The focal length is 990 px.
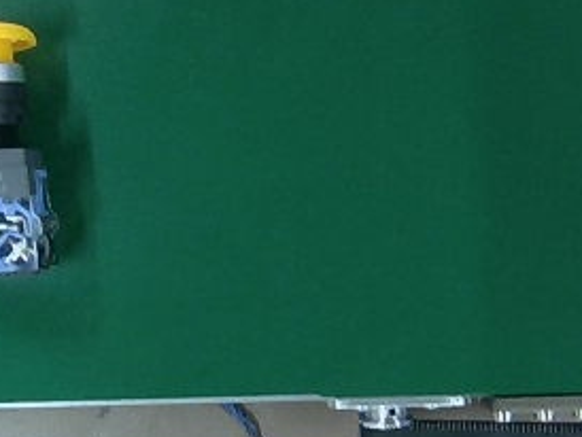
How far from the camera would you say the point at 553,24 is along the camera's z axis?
345mm

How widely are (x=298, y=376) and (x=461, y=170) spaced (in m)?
0.090

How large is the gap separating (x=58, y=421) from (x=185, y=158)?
13.5 cm

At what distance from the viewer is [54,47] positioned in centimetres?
34.0

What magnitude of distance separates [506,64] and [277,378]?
0.432 feet

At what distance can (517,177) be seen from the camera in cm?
34.2

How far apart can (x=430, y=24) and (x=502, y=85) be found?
0.105 feet

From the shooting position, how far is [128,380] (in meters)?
0.334

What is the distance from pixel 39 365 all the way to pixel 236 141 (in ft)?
0.336

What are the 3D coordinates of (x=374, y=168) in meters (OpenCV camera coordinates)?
(0.028, -0.017, 0.341)

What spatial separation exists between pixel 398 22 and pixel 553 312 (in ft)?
0.367

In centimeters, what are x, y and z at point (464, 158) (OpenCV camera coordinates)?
(5.9, -2.0, 34.2)

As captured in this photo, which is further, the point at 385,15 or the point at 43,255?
the point at 385,15

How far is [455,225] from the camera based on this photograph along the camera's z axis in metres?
0.341

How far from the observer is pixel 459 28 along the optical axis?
0.344 metres

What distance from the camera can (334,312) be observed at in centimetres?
33.7

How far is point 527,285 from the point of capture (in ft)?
1.116

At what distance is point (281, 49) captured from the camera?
13.46 inches

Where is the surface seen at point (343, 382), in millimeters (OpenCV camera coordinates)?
(18, 56, 336)
